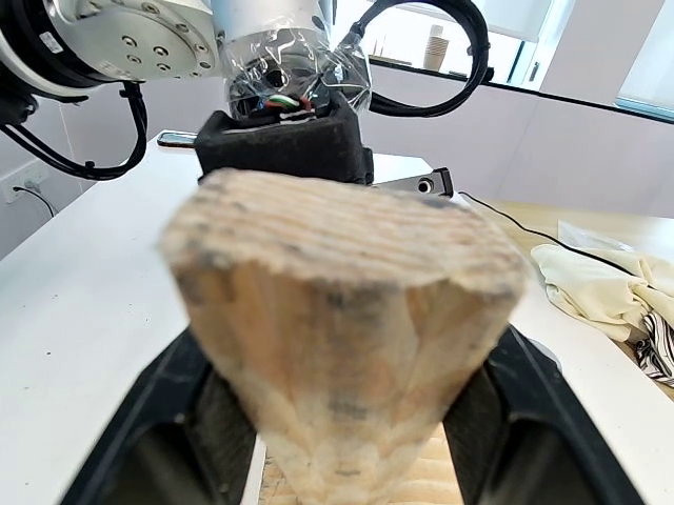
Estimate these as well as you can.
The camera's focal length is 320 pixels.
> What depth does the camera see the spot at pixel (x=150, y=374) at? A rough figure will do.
0.06 meters
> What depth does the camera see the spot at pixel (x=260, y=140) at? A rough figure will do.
0.11 meters
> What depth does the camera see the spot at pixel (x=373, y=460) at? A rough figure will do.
0.07 meters
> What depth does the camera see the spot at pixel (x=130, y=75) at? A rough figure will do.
0.21 meters
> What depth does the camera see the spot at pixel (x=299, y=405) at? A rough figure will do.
0.06 meters
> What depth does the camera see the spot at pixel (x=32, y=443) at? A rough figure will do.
0.20 meters
